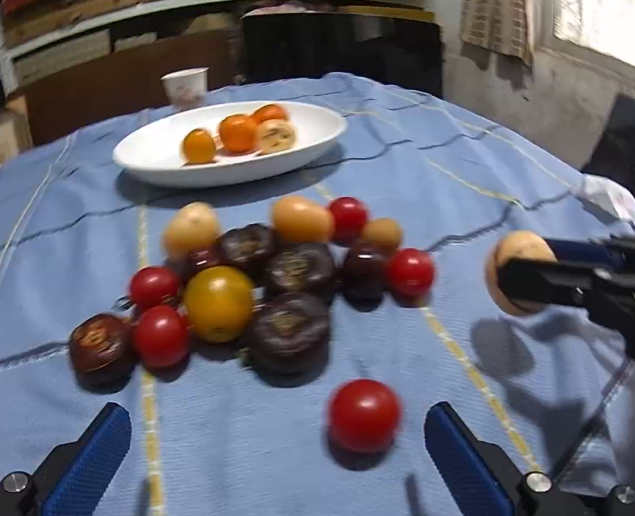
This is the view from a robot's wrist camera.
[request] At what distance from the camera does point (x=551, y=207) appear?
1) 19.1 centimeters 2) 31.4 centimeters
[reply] 2) 31.4 centimeters
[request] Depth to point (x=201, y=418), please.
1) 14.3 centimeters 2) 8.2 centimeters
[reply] 1) 14.3 centimeters
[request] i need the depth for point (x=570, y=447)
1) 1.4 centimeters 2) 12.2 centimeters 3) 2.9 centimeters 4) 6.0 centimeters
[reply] 2) 12.2 centimeters
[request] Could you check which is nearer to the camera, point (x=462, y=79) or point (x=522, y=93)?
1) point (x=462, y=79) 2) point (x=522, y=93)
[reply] 2) point (x=522, y=93)
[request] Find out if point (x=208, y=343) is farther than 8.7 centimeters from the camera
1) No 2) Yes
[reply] 2) Yes
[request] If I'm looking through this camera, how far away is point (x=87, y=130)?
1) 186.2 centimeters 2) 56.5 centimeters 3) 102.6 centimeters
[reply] 2) 56.5 centimeters
